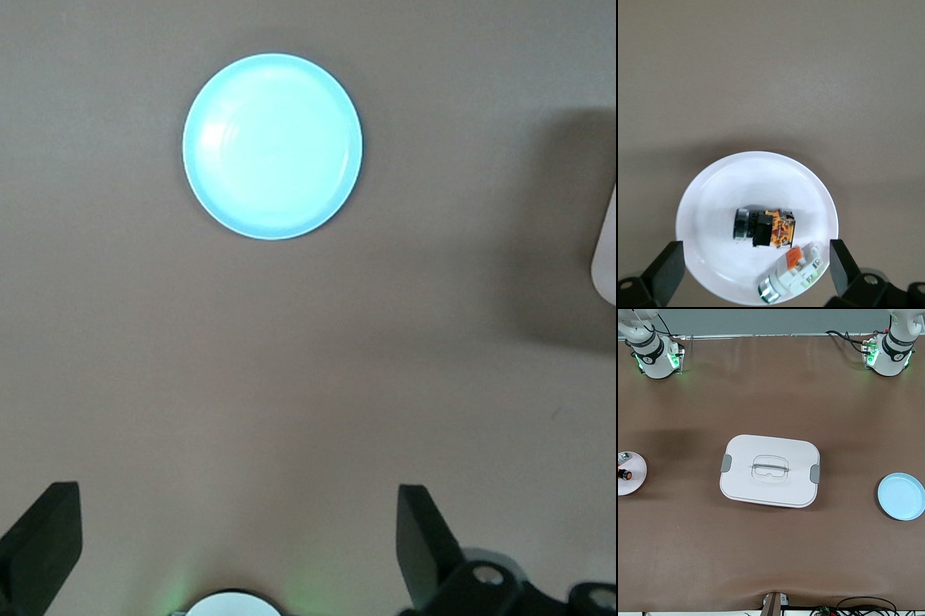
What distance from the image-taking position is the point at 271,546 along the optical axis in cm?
68.3

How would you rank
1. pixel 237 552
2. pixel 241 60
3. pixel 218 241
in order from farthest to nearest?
1. pixel 237 552
2. pixel 218 241
3. pixel 241 60

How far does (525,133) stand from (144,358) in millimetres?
481

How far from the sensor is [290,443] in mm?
648

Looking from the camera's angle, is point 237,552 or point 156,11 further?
point 237,552

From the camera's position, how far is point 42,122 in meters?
0.551

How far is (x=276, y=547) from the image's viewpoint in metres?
0.683

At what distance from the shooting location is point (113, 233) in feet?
1.907

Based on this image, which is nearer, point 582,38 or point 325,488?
point 582,38

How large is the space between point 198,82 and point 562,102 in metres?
0.372

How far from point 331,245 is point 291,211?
58mm

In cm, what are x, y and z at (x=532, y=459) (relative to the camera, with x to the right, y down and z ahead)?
(26.8, 18.3, 66.1)

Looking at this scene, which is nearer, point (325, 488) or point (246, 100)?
point (246, 100)

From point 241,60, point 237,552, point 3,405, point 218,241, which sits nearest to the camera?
point 241,60

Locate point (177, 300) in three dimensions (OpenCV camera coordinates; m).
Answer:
(-0.149, -0.009, 0.602)

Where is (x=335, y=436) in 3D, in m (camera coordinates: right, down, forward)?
(0.032, 0.154, 0.647)

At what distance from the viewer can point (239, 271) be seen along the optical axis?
0.596m

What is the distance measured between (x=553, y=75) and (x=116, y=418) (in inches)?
23.99

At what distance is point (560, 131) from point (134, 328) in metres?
0.503

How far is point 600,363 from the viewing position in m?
0.633

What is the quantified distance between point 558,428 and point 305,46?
1.688 feet

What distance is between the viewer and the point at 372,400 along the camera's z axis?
0.637 m

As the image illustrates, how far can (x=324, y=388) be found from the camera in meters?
0.632
